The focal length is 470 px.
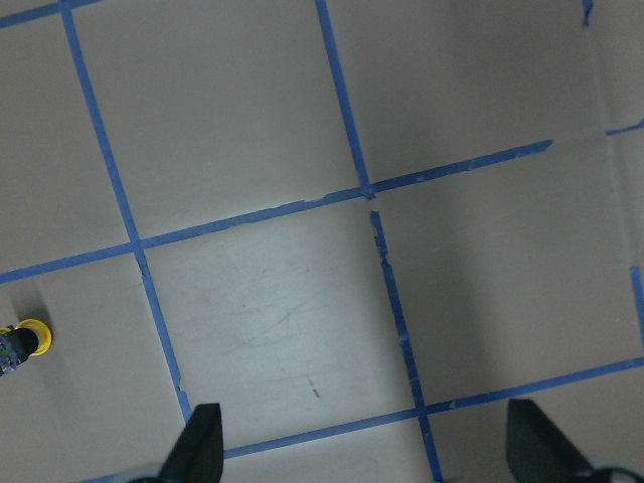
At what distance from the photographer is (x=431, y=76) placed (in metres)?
0.446

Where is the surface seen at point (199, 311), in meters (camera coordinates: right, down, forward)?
(-0.131, 0.073, 0.480)

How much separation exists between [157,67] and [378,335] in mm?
344

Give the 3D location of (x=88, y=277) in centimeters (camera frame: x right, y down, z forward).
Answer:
(-24.4, 3.7, 47.7)

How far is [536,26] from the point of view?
17.26 inches

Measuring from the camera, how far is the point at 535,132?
451 millimetres

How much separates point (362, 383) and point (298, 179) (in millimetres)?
222

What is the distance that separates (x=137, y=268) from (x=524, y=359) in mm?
409

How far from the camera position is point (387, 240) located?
46.7 centimetres

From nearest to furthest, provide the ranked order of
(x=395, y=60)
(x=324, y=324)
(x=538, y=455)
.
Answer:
(x=538, y=455) < (x=395, y=60) < (x=324, y=324)

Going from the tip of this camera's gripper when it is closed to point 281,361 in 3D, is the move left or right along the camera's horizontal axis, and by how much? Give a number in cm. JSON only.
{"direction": "left", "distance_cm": 5.9}

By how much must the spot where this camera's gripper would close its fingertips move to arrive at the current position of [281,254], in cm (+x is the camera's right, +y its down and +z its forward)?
(-5.8, -4.5, 31.0)

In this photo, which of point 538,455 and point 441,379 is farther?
point 441,379

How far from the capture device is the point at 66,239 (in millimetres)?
472

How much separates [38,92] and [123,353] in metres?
0.275

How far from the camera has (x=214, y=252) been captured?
18.55 inches

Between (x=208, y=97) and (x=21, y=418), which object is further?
(x=21, y=418)

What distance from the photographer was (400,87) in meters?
0.448

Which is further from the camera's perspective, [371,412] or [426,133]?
[371,412]

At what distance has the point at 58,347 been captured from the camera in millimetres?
487

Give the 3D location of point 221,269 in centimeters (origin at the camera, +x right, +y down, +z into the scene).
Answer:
(-10.6, 2.9, 47.4)

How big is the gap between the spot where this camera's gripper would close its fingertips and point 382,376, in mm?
339

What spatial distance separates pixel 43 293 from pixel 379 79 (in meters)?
0.403

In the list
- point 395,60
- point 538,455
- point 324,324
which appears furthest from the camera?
point 324,324

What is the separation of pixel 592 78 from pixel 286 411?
0.450 meters

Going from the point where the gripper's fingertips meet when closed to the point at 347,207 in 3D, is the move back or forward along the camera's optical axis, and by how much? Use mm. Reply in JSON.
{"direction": "forward", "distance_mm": 303}

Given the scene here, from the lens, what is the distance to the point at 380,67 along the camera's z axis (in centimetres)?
44.6
